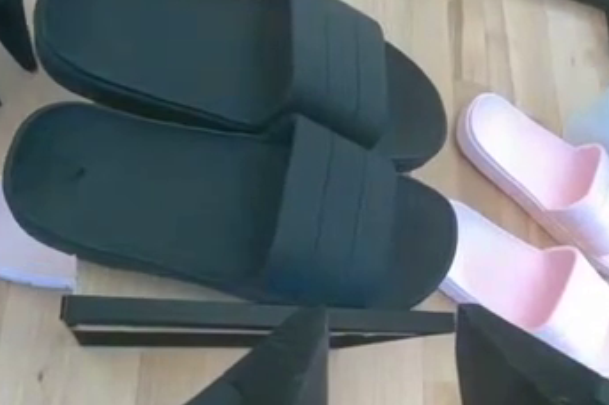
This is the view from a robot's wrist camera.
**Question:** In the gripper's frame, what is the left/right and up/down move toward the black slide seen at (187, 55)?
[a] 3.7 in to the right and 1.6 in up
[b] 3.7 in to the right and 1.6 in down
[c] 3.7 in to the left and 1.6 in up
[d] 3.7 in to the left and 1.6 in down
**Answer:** c

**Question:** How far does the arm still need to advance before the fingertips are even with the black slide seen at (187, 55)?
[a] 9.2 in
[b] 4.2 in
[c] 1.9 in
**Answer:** a

